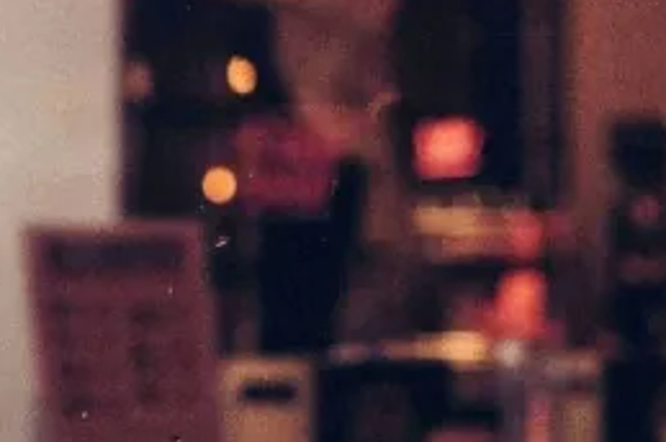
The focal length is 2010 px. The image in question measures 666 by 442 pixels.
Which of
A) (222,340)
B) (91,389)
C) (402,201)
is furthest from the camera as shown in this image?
(402,201)

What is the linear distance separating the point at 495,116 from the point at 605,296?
2.01 feet

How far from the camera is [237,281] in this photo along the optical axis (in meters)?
4.82

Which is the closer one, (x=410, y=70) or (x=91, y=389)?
(x=91, y=389)

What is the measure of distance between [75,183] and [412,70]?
4.00 ft

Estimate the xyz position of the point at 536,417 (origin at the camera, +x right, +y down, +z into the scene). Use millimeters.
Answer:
(465, 449, 4635)

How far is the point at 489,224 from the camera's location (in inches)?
238

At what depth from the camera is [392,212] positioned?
554 cm

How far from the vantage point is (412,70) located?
5.65 meters

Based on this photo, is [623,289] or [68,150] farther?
[623,289]

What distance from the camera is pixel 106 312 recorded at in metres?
3.98

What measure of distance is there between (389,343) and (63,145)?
3.21ft

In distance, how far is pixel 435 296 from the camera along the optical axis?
5822 mm

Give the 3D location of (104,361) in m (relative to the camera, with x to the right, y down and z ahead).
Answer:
(-0.45, 0.27, 3.94)

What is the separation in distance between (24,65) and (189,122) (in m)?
0.49

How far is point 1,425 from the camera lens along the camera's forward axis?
424cm

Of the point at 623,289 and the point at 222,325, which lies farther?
the point at 623,289

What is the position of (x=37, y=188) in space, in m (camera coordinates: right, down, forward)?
(-0.71, -0.08, 4.82)

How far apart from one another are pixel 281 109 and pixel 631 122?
1.13m

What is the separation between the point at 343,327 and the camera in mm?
5075

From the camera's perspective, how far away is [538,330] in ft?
19.4

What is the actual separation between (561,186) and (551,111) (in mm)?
235

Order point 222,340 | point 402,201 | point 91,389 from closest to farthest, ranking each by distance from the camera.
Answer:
point 91,389, point 222,340, point 402,201
